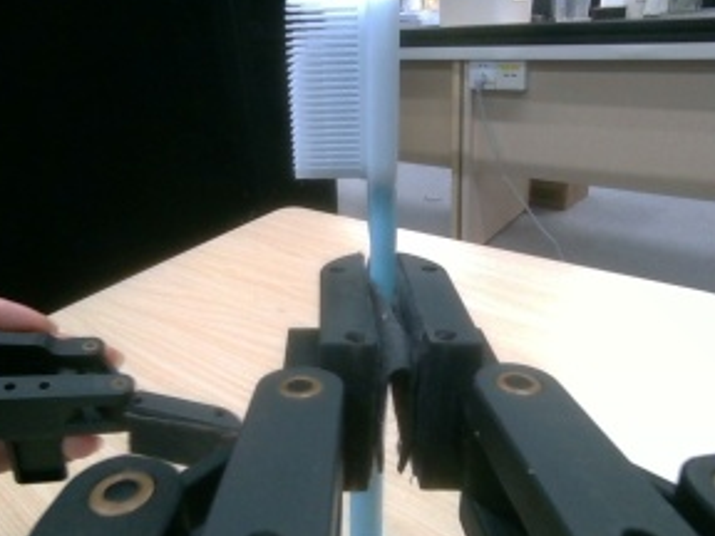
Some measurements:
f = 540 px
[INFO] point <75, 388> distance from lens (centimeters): 17.0
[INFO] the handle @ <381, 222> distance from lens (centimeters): 9.8
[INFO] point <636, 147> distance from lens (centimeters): 146.9
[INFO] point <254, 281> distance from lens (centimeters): 52.1
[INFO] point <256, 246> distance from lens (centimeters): 59.1
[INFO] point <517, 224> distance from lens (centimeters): 214.8
